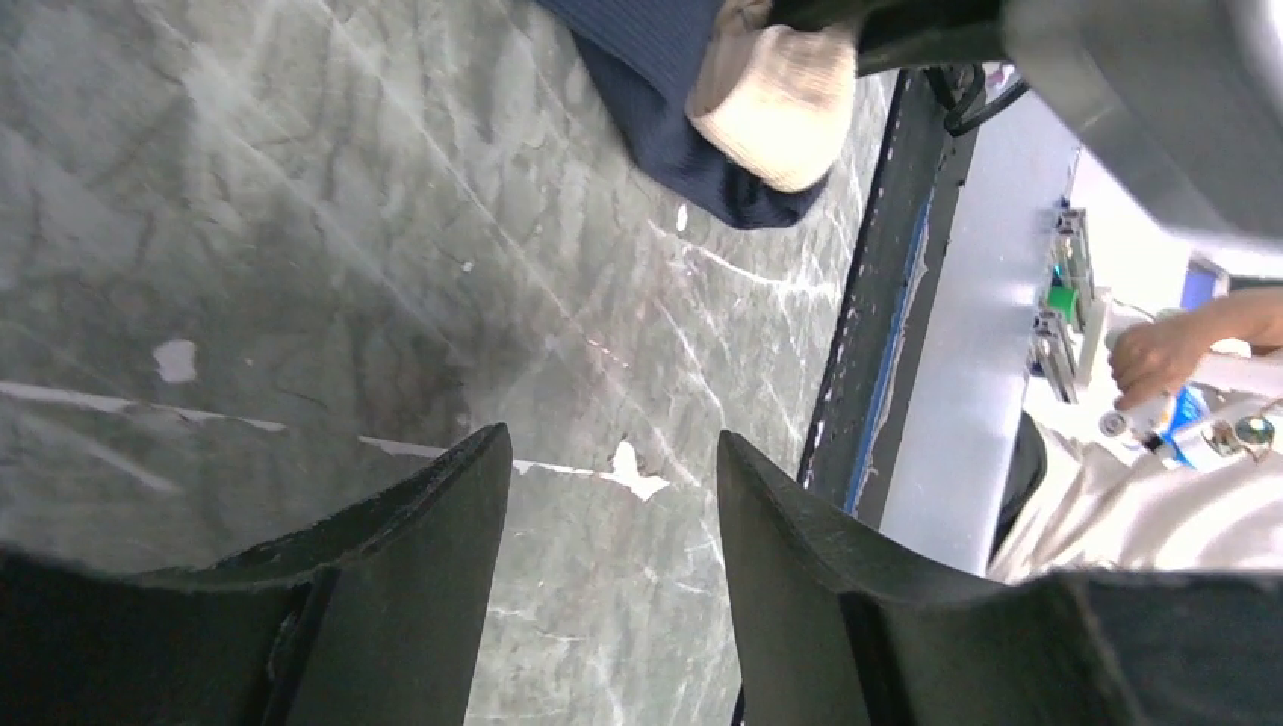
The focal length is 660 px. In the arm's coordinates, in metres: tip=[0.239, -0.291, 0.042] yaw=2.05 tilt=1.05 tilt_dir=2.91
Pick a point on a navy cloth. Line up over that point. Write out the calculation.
Navy cloth: pixel (639, 37)
Spot straight below the gripper: (522, 419)
Offset right in the image ≈ 0.017 m
Offset up in the image ≈ 0.093 m
Image right, in the arm's axes = (cos(yaw), sin(yaw)) = (cos(2.05), sin(2.05)) = (-0.461, 0.887)
Image up, in the arm's axes = (-sin(yaw), cos(yaw)) = (-0.887, -0.461)
Move = offset right × image right + offset up × image up = 0.017 × (-0.461, 0.887) + 0.093 × (-0.887, -0.461) = (-0.090, -0.028) m
New position = tip + move = (0.239, -0.291) + (-0.090, -0.028) = (0.149, -0.319) m
Distance to move = √((-0.090)² + (-0.028)²) = 0.094 m
Lined up before the move (within 0.02 m)? 0.094 ≥ 0.02, so no
